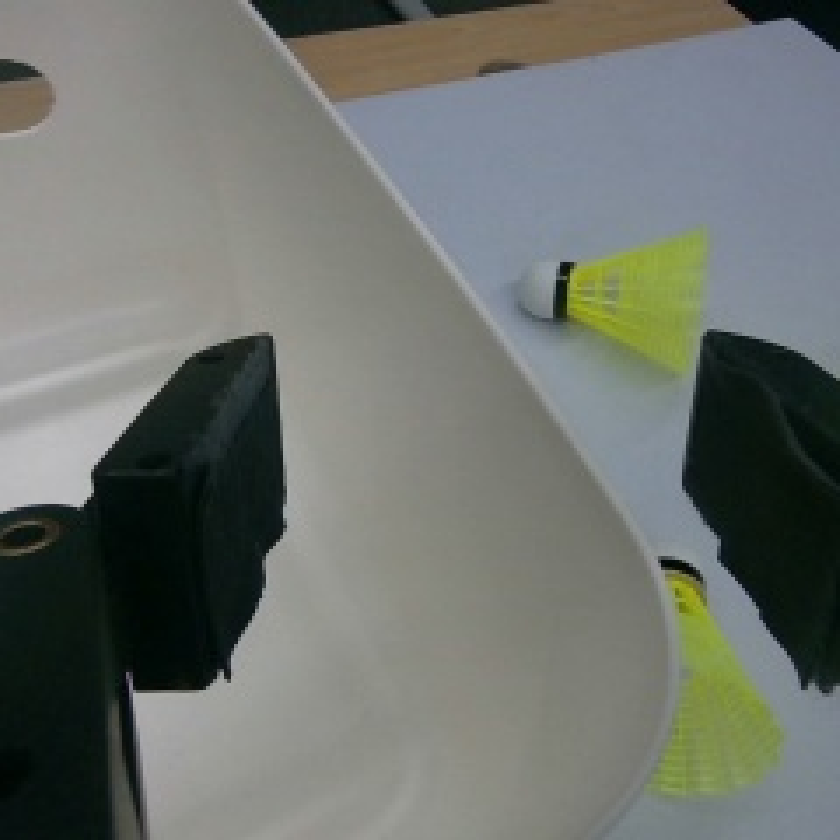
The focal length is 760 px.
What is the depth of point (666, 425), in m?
0.340
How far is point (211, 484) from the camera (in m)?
0.077
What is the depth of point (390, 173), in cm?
41.0
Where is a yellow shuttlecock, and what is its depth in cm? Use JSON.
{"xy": [628, 292], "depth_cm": 32.7}
